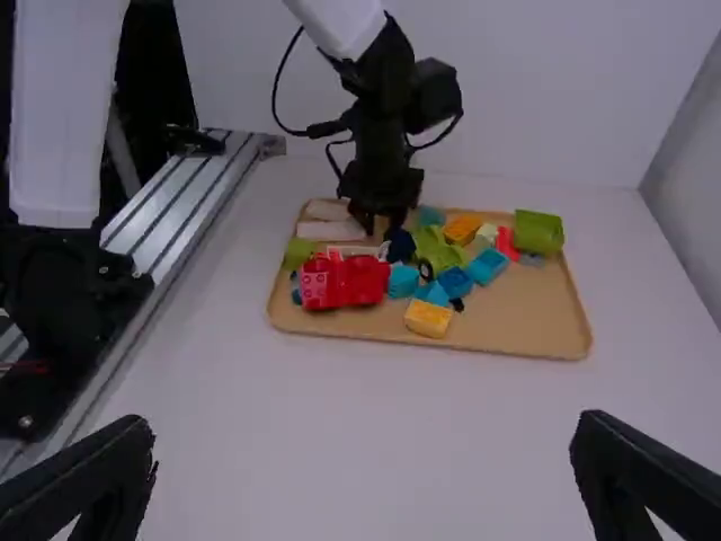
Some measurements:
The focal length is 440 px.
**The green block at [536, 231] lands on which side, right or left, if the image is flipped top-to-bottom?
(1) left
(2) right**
2

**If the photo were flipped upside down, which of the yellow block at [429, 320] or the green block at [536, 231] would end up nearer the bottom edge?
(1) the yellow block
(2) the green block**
2

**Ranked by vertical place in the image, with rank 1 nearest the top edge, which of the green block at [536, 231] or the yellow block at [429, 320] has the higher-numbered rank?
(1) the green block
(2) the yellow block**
2

